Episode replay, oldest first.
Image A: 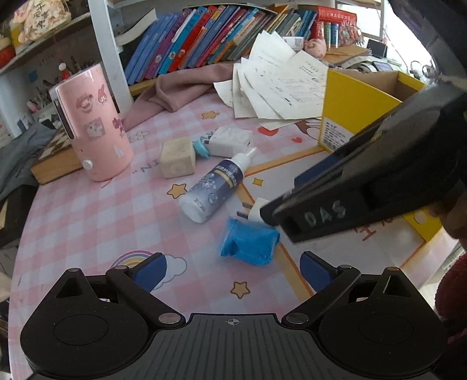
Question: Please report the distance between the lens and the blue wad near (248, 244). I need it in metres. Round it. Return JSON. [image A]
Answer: {"estimate_m": 0.18}

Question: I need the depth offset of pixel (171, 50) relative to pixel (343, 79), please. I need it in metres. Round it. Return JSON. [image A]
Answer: {"estimate_m": 0.28}

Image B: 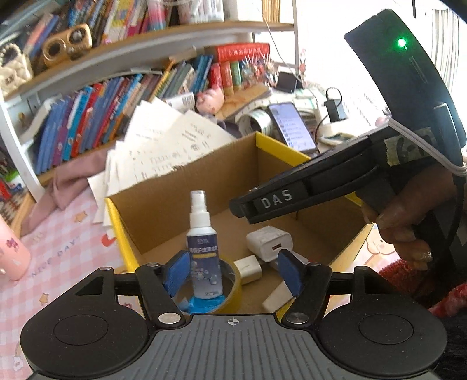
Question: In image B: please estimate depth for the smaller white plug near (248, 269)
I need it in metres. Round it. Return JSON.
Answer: {"estimate_m": 0.25}

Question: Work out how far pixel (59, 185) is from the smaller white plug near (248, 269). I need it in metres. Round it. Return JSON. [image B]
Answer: {"estimate_m": 0.53}

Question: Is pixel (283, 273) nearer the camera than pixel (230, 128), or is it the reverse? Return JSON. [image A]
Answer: {"estimate": "pixel (283, 273)"}

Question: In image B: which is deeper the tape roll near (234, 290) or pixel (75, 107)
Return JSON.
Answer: {"estimate": "pixel (75, 107)"}

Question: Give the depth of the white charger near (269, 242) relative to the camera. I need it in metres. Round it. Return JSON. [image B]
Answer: {"estimate_m": 0.26}

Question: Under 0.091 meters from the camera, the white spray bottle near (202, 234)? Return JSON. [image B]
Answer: {"estimate": false}

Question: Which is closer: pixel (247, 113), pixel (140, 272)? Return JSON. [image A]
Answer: {"estimate": "pixel (140, 272)"}

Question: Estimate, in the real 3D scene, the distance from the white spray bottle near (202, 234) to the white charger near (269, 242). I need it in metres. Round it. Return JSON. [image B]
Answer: {"estimate_m": 0.08}

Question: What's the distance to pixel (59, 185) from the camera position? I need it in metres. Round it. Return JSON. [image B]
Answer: {"estimate_m": 0.43}

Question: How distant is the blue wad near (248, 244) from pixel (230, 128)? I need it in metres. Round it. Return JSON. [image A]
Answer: {"estimate_m": 0.18}

